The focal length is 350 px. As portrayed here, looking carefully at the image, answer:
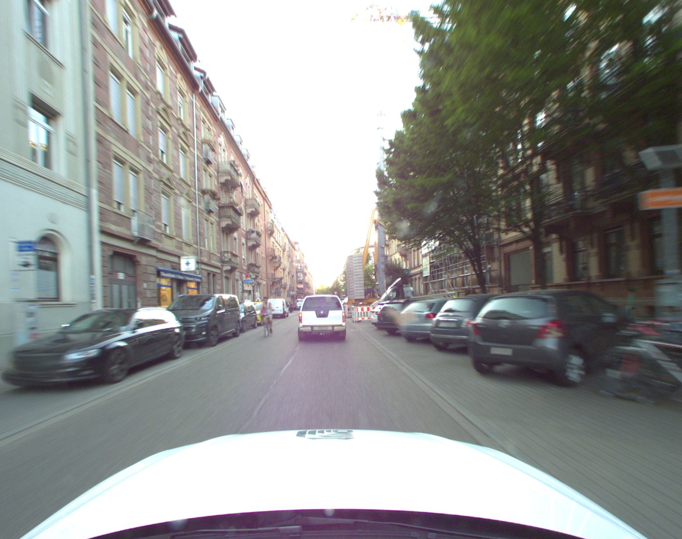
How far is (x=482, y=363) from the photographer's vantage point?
6.63 metres

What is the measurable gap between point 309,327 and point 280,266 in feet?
143

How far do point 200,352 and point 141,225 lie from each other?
25.3 ft

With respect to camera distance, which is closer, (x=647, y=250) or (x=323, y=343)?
(x=323, y=343)

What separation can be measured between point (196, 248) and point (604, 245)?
832 inches

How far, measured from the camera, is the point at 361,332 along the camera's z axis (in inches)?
640

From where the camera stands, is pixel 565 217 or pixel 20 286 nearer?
pixel 20 286

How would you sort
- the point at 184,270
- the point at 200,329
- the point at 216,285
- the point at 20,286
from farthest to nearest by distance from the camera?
the point at 216,285
the point at 184,270
the point at 200,329
the point at 20,286

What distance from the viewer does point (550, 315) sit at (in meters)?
5.65

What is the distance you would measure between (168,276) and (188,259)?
1.98 metres

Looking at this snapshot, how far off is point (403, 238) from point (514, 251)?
8576mm

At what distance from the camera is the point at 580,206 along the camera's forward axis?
17.8m

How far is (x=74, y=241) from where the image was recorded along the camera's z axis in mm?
10732

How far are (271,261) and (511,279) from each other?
34.4 meters

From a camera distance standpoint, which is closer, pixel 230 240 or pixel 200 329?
pixel 200 329

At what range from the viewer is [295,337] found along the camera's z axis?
14.3 meters

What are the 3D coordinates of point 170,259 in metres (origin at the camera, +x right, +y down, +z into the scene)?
(-8.90, -0.50, 17.59)

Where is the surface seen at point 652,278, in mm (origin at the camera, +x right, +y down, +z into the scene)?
(11198, 368, 13326)

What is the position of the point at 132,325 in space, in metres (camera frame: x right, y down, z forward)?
(-4.53, 1.20, 7.16)

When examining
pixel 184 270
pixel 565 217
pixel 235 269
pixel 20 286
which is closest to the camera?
pixel 20 286

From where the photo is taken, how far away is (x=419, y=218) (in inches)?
575

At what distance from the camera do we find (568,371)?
551 cm

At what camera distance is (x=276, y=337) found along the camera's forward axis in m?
14.1
